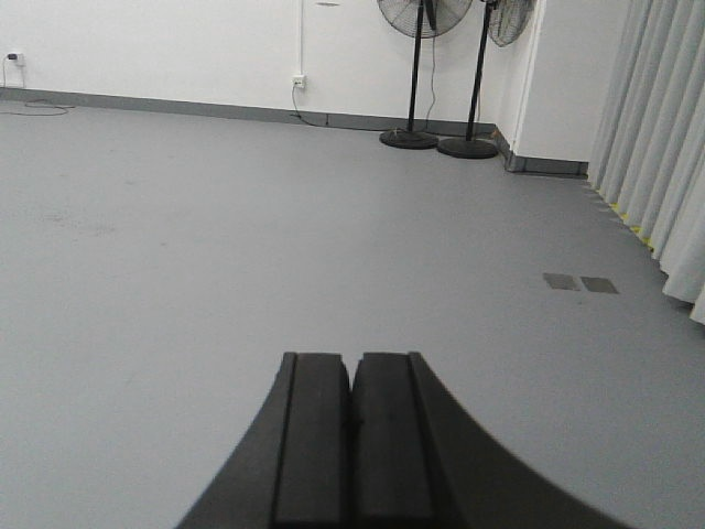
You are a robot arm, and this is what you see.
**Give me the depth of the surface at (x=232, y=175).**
287.5 cm

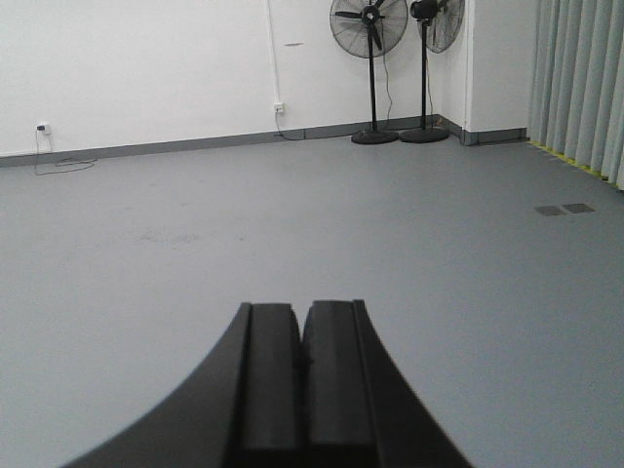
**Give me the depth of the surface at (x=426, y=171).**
309.3 cm

